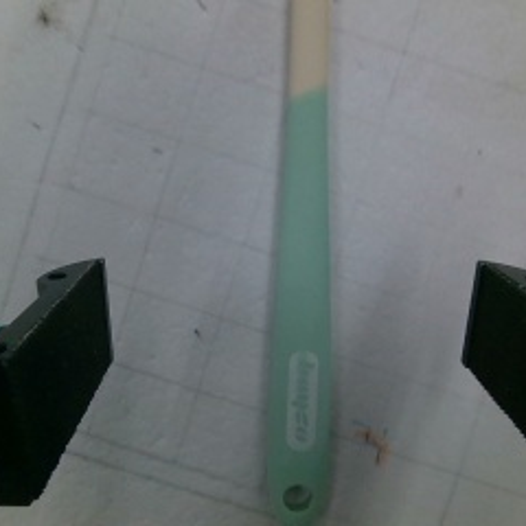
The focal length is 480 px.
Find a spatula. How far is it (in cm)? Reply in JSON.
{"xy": [303, 305], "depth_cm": 11.9}
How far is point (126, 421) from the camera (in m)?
0.123
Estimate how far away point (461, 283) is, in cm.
12.2
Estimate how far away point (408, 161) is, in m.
0.121
